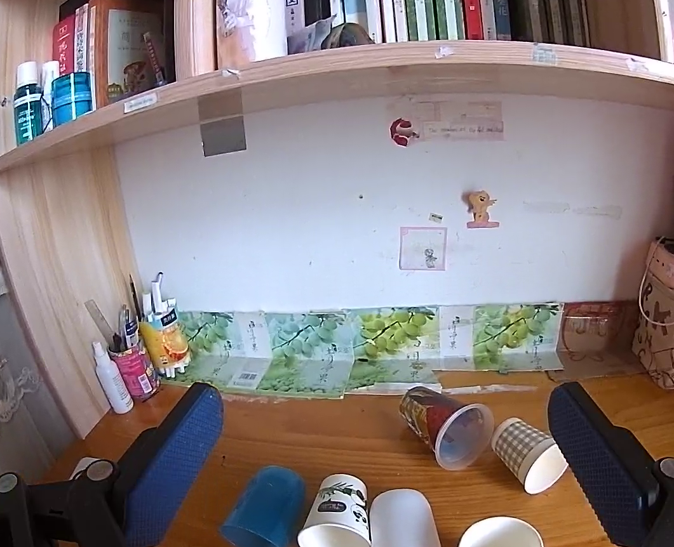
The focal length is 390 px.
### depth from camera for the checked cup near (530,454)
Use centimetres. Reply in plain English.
About 35.0 centimeters from the camera.

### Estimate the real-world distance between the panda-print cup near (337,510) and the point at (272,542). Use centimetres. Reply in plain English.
Looks like 7.5 centimeters.

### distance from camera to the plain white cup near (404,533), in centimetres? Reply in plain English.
Roughly 30.0 centimeters.

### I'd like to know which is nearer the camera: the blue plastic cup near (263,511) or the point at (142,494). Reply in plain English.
The point at (142,494) sits closer.

